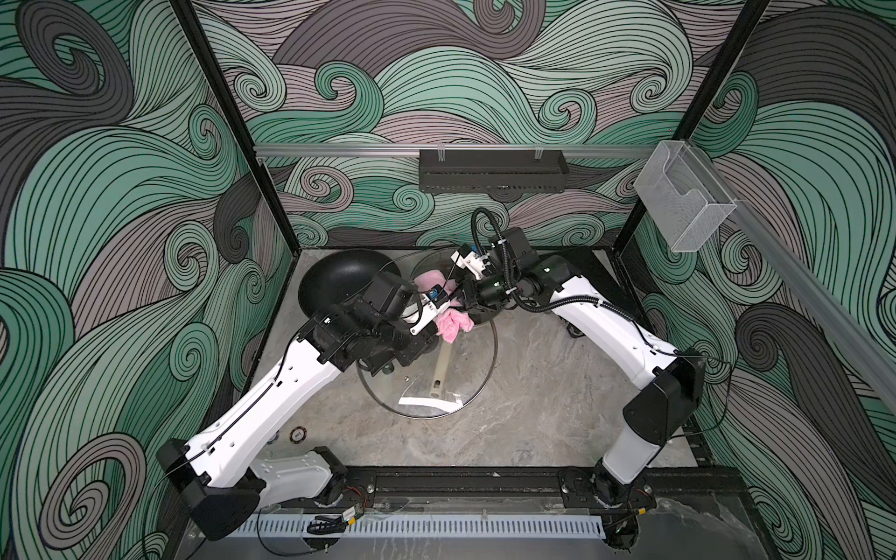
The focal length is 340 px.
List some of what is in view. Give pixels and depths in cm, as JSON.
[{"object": "red poker chip", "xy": [297, 434], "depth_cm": 82.6}, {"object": "black base rail", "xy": [570, 486], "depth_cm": 73.3}]
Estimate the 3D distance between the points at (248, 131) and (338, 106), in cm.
26.7
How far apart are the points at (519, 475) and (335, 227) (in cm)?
93.9
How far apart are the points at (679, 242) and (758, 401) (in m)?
0.38
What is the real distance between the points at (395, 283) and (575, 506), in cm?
64.2
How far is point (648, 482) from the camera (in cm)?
75.4
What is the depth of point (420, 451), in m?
0.80
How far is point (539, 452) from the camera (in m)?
0.80
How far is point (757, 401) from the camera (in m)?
0.73
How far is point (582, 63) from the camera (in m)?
0.82
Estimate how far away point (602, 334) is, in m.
0.50
